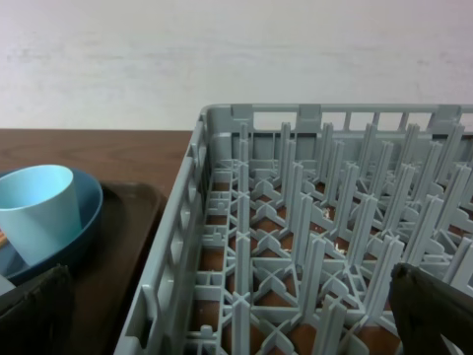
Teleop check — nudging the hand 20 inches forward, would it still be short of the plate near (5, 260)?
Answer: No
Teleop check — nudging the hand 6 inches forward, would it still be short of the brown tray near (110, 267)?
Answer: Yes
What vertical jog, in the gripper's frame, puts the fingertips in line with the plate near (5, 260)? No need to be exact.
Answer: The up/down move of the end effector in its own frame that lines it up with the plate near (5, 260) is 14 centimetres down.
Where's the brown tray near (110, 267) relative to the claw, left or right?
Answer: From what I can see, left.
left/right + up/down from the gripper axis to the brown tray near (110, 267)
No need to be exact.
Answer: It's 12 centimetres to the left and 15 centimetres down in the gripper's frame.
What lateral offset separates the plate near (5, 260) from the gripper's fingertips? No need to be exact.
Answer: 23 centimetres to the left or so.
